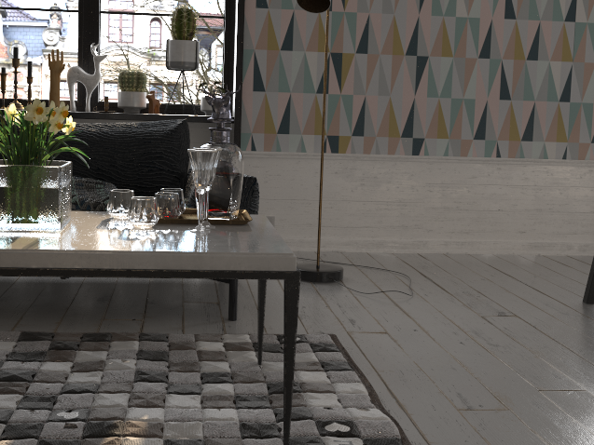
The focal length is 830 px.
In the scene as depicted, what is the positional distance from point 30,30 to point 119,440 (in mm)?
34600

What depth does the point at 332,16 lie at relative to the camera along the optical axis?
4.83 m

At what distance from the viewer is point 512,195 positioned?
5.13 metres

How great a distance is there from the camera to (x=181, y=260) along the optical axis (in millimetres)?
1940

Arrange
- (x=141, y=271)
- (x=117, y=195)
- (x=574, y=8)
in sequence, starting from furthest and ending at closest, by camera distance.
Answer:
(x=574, y=8), (x=117, y=195), (x=141, y=271)

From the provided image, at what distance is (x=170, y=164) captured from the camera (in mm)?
3741

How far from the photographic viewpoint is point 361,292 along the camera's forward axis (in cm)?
389

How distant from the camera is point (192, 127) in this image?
5.09 metres

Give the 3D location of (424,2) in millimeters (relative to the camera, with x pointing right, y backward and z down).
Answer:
(761, -4894, -1316)

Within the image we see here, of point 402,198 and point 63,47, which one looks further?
point 63,47

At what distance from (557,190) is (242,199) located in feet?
8.66

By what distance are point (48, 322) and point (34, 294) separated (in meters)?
0.49

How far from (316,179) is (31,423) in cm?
303

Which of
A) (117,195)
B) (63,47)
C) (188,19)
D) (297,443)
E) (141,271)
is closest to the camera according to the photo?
(141,271)

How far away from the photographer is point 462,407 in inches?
97.0

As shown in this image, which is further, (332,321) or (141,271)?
(332,321)

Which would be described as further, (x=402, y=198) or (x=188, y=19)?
(x=402, y=198)

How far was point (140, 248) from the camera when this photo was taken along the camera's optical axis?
197 cm

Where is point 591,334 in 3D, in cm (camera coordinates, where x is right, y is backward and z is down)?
(116, -335, 44)

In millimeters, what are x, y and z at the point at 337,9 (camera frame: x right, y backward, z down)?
(237, -4829, -1259)

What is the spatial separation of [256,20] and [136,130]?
1.39 m

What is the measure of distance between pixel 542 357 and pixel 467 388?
0.50m

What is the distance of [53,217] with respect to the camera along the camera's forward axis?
7.05 ft
